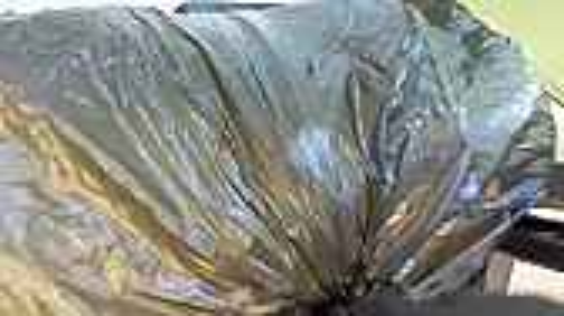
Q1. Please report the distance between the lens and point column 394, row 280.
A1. Around 12.7 centimeters.

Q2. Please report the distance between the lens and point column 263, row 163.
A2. Around 12.5 centimeters.

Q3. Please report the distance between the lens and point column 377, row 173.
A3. Around 12.4 centimeters.

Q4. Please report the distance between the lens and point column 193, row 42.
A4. Around 14.6 centimeters.

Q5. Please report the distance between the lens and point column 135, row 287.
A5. Around 12.1 centimeters.

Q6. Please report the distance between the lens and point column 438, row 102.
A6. Around 13.5 centimeters.

